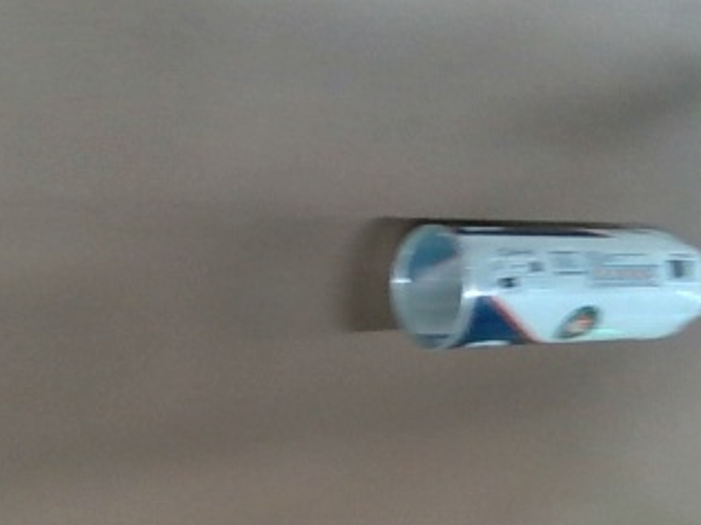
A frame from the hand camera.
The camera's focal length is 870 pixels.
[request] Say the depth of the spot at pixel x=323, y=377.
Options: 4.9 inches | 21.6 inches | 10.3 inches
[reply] 21.6 inches
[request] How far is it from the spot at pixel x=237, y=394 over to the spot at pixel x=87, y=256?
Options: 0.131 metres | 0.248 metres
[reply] 0.131 metres
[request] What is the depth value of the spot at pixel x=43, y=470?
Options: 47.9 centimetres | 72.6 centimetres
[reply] 47.9 centimetres
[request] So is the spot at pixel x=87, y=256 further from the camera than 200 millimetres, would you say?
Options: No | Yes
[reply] Yes
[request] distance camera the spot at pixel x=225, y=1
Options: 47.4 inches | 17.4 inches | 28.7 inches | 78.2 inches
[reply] 17.4 inches
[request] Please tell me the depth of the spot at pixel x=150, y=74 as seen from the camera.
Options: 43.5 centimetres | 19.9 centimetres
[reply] 43.5 centimetres
